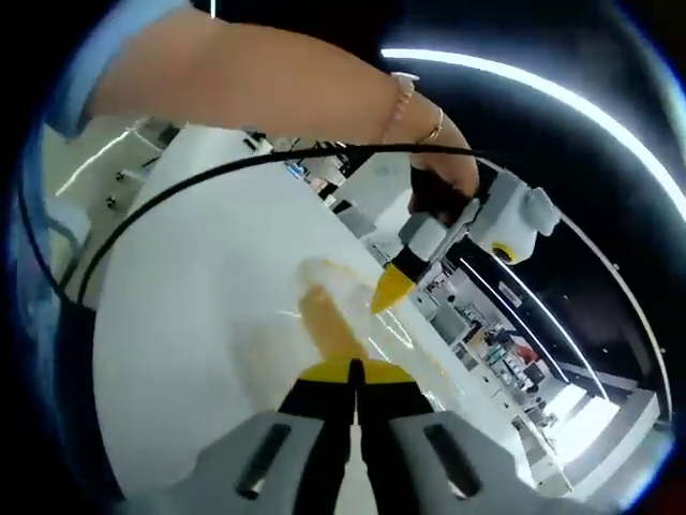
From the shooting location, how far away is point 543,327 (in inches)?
140.68

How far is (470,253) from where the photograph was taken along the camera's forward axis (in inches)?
182.65

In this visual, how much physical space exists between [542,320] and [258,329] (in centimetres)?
553.2

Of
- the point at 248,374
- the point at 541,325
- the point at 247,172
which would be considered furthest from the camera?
the point at 541,325

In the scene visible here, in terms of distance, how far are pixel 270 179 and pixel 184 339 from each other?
757mm

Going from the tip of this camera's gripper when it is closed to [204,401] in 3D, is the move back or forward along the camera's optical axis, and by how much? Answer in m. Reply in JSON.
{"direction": "back", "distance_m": 0.040}

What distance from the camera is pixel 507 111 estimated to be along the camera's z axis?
159.5cm

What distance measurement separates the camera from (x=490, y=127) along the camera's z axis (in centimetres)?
202.0

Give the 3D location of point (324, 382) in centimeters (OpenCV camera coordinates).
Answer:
(-1.3, 4.9, 8.1)

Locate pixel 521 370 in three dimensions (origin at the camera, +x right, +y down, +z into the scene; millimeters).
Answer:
(3630, 2425, 3555)

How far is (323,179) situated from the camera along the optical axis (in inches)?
165.10

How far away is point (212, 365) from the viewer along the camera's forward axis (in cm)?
11.4

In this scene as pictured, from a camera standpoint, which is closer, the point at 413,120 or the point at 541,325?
the point at 413,120

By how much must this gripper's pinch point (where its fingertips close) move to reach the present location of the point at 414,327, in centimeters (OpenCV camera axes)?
(17.7, 16.5, 57.6)

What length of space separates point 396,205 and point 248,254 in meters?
3.00

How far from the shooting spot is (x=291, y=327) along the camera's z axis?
22.2 centimetres

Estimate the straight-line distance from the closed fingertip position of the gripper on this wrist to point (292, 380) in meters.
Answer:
0.09

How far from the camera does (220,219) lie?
0.865ft

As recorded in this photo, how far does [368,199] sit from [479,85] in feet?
7.40

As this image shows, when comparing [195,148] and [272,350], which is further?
[195,148]

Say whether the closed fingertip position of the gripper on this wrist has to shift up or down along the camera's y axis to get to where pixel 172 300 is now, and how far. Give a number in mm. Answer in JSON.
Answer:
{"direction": "up", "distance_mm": 27}

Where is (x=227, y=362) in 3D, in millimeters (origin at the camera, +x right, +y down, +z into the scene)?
(-89, 70, 126)

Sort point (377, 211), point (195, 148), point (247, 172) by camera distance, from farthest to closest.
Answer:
point (377, 211), point (247, 172), point (195, 148)

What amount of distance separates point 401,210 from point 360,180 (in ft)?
2.83

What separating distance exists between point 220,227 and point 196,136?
15.97 inches

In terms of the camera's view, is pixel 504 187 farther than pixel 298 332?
No

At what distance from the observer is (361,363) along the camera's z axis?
0.10 meters
